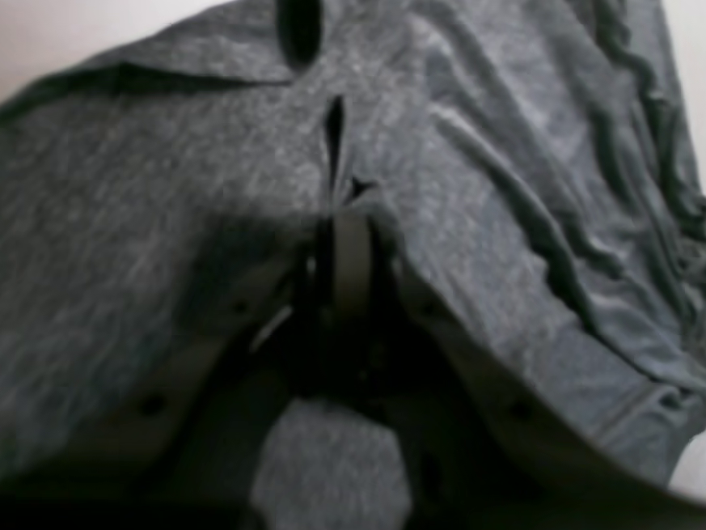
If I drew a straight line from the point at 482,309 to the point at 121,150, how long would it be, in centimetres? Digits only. 20
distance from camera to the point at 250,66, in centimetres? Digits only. 17
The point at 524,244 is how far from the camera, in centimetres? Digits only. 29
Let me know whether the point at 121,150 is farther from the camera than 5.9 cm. yep
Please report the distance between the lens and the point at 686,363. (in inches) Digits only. 17
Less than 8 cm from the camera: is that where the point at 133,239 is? nope
